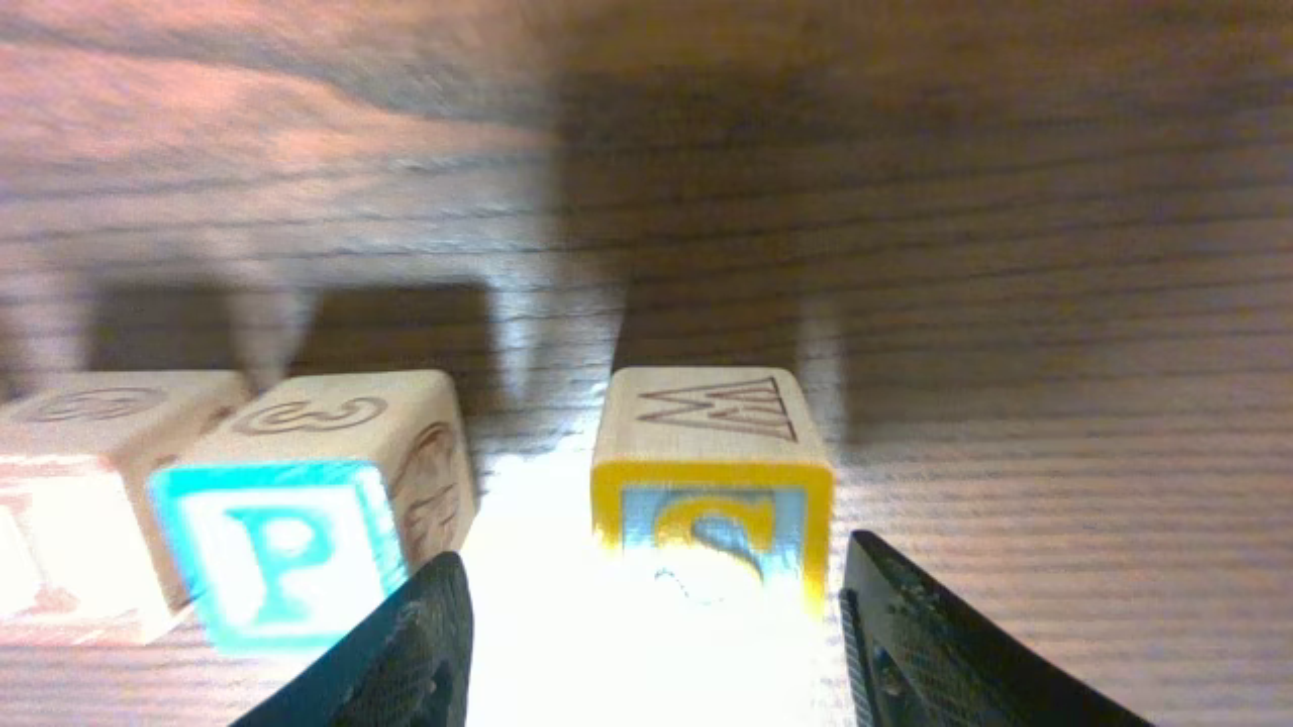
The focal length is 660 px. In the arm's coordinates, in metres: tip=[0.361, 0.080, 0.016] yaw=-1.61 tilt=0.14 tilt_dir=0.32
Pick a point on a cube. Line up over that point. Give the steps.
Cube: at (91, 592)
Where the gripper would land: (638, 601)
Gap right in the picture ≈ -0.075 m
Gap up in the picture ≈ 0.003 m
Picture right, in the arm's axes = (cos(yaw), sin(yaw)) = (cos(-1.61), sin(-1.61)) = (-0.039, -0.999)
Picture up, in the arm's axes = (-sin(yaw), cos(yaw)) = (0.999, -0.039)
Move = gap right * picture right + gap up * picture up = -0.075 * (-0.039, -0.999) + 0.003 * (0.999, -0.039) = (0.006, 0.075) m
New position = tip + move = (0.361, 0.080) + (0.006, 0.075) = (0.367, 0.155) m
Length of the move = sqrt(0.006^2 + 0.075^2) = 0.075 m
Already lined up (within 0.02 m)? 0.075 >= 0.02, so no
